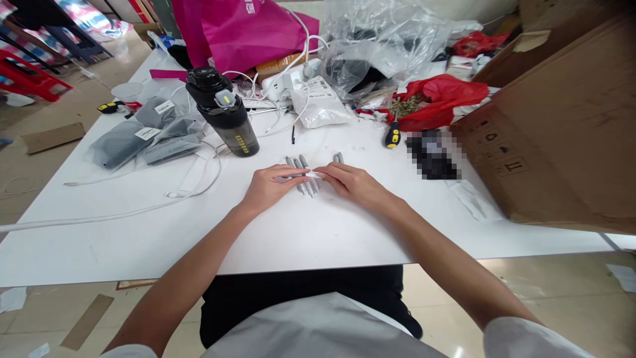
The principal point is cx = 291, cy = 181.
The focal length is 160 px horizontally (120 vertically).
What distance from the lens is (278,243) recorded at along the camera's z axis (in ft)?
1.039

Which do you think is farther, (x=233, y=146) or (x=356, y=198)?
(x=233, y=146)

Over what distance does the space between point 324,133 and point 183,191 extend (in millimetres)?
424

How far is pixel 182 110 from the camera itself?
0.424 meters

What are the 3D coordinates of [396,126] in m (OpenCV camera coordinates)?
(0.294, -0.202, 0.434)

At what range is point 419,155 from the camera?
415 millimetres

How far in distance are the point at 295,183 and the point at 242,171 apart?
0.167 m

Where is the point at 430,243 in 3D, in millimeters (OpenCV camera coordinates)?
(233, 137, 259)

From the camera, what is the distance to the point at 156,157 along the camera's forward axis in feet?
1.293

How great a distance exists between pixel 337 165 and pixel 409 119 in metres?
0.327

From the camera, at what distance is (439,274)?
25.7cm

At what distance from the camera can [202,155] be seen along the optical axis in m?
0.415

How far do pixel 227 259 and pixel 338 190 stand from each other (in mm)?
286

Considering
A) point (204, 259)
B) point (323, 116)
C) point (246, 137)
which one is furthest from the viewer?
point (323, 116)

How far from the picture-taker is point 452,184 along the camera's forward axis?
379 mm

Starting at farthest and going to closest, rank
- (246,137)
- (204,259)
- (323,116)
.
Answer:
(323,116) → (246,137) → (204,259)

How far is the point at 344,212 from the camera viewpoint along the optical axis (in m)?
0.339

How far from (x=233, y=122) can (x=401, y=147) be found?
44.6 centimetres

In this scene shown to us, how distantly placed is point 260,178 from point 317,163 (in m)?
0.187

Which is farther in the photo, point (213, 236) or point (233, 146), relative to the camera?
point (233, 146)

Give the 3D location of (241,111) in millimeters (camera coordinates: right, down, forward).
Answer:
(-93, -170, 289)

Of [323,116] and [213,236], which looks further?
[323,116]

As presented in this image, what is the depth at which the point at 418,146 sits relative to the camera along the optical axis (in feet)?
1.372
